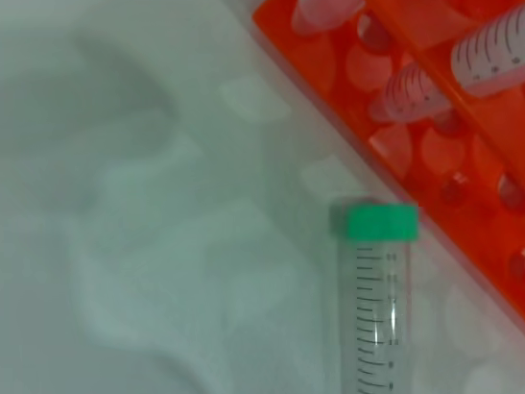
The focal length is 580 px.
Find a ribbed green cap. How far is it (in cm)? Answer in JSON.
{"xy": [368, 221], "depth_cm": 16.2}
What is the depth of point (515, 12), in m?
0.114
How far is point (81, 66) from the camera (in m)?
0.151
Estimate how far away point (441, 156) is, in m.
0.175
